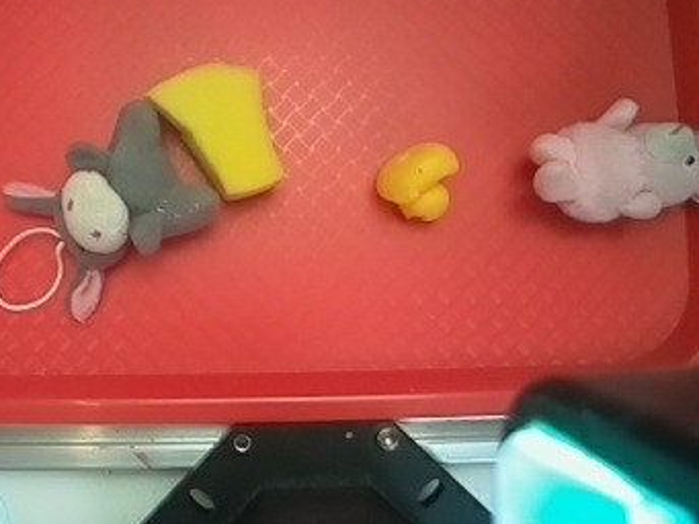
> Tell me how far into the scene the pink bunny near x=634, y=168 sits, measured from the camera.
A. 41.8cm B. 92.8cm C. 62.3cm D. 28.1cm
D
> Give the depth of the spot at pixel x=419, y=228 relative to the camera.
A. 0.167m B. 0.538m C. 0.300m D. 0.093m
C
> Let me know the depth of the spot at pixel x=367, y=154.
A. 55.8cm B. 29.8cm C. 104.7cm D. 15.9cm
B
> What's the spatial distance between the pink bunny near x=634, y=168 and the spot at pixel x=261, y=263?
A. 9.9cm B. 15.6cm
B
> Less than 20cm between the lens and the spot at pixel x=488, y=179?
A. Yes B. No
B
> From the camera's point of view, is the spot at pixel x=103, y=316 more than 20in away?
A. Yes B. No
B
